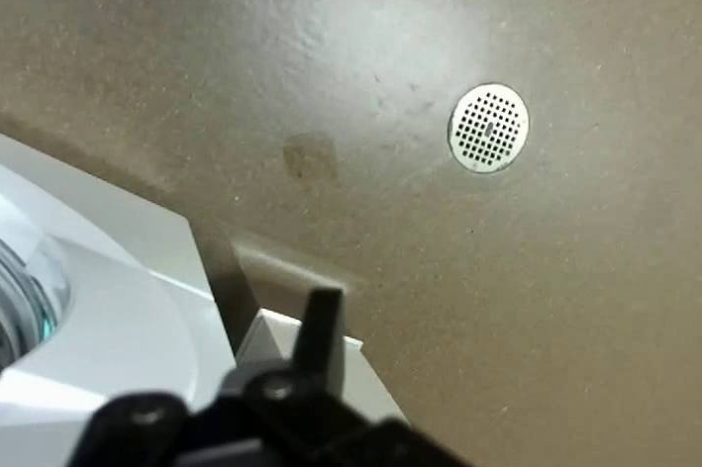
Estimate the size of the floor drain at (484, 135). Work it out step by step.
True size ≈ 13.7 cm
Edges: (468, 168), (509, 87)
Size in the image = sqrt((509 - 468)^2 + (168 - 87)^2) = 91 px
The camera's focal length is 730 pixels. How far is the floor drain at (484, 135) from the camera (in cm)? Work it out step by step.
Depth = focal length * true size / size in the image = 730 * 13.7 / 91 = 109.9 cm
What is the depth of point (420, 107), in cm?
105.6
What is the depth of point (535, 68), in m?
1.103
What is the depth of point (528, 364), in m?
1.277
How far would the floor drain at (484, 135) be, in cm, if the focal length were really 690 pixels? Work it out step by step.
Depth = focal length * true size / size in the image = 690 * 13.7 / 91 = 103.9 cm
